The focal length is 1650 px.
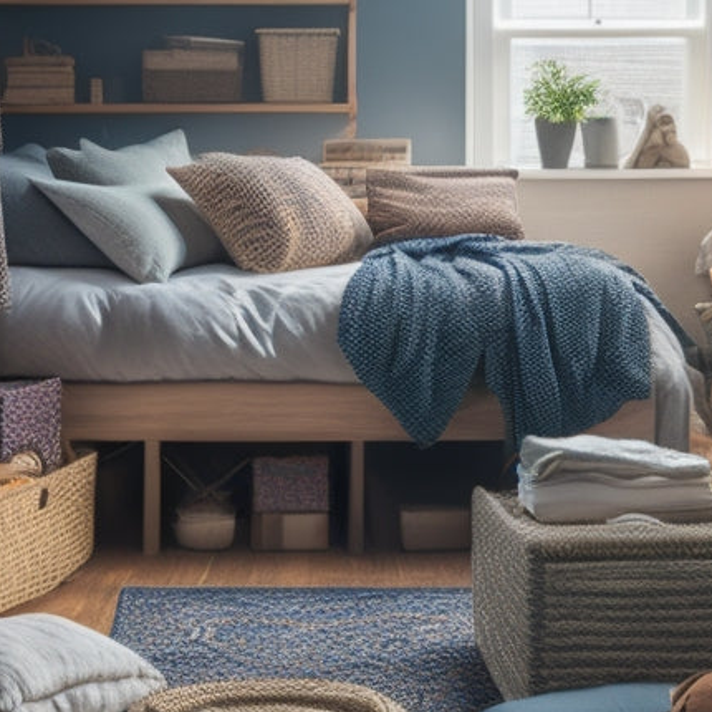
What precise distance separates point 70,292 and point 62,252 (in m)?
0.31

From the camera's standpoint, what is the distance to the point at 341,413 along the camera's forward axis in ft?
14.0

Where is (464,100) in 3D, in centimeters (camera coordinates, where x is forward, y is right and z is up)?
(645, 43, 100)

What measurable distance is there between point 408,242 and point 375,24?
75.0 inches

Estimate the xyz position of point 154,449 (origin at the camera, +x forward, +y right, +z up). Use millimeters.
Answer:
(4295, -523, -243)

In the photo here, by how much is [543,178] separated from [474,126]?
1.31 feet

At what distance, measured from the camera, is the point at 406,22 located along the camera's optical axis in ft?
21.1

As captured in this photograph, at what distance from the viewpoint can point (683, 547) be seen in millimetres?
2761

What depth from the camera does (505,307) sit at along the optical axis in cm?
417

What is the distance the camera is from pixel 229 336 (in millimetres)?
4212

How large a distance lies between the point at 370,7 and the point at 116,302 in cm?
257

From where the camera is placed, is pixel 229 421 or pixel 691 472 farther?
pixel 229 421

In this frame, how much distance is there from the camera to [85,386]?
4269 mm

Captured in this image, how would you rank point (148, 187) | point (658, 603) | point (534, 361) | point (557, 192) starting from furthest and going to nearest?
point (557, 192)
point (148, 187)
point (534, 361)
point (658, 603)

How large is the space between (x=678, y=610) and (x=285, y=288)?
182 centimetres

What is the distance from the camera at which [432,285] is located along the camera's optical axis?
4.24 meters

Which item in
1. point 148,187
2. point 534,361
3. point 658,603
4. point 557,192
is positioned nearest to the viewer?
point 658,603

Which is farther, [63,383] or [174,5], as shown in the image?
[174,5]

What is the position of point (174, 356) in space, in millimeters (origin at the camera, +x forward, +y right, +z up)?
(4214, -463, -2)

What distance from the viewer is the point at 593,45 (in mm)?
6537

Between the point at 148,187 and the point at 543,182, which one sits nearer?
the point at 148,187

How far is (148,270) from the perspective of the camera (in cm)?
439

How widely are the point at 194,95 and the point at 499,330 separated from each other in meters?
2.49
